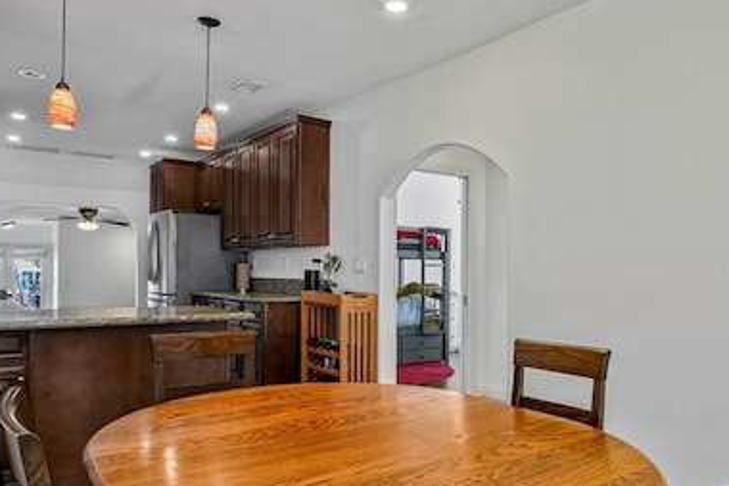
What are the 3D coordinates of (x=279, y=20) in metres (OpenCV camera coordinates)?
(-0.48, -1.30, 3.65)

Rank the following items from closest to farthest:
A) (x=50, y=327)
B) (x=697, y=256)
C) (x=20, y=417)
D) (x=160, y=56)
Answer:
(x=20, y=417), (x=697, y=256), (x=50, y=327), (x=160, y=56)

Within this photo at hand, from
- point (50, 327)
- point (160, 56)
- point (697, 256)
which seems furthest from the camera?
point (160, 56)

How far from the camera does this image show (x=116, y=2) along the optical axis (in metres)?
3.54

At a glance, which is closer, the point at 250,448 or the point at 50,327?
the point at 250,448

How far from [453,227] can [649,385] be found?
504 centimetres

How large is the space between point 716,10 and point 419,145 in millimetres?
2204

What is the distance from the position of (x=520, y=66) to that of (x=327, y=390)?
7.96 ft

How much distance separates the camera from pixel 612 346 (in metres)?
2.97

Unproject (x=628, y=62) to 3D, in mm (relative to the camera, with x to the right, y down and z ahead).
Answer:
(1365, -931, 2979)

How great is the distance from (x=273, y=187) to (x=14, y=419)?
4625mm

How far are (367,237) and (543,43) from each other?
2.13m

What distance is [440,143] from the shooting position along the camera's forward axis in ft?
13.9

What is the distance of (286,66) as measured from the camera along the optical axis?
448 centimetres

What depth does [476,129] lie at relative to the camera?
3905 mm

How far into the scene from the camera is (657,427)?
2733 mm

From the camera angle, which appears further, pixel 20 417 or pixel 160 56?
pixel 160 56

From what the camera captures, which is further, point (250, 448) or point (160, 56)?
point (160, 56)

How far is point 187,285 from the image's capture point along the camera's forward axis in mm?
6902

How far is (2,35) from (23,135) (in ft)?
9.80

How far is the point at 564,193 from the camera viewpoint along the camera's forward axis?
326 centimetres

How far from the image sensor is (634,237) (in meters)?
2.90

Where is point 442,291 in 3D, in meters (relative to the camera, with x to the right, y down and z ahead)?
(1.00, 0.61, 7.41)
